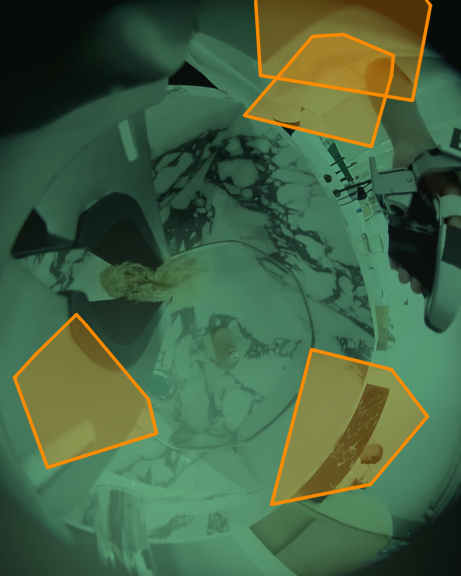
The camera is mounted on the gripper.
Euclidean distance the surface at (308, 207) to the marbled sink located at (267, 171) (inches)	2.4
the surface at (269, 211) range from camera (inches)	6.5
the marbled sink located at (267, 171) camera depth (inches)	4.9
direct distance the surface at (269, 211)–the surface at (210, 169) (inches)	4.5
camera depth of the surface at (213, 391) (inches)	7.9
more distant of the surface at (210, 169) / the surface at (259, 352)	surface at (259, 352)
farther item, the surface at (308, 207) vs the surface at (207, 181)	surface at (207, 181)
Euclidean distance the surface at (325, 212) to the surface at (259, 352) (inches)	9.8
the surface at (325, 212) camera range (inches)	4.7
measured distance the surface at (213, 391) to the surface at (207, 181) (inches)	14.0
